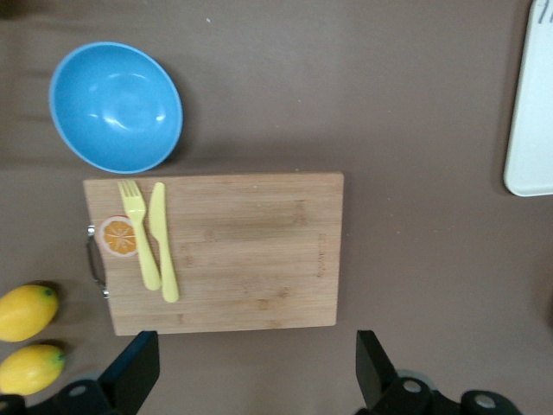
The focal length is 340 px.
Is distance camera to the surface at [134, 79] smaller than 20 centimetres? No.
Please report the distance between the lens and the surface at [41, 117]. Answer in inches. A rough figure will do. 16 inches.
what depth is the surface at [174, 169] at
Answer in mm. 431 millimetres.
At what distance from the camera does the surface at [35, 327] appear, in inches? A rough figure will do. 17 inches.
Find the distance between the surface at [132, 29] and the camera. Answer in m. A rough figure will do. 0.37 metres.
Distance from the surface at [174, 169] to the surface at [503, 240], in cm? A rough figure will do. 49 centimetres.
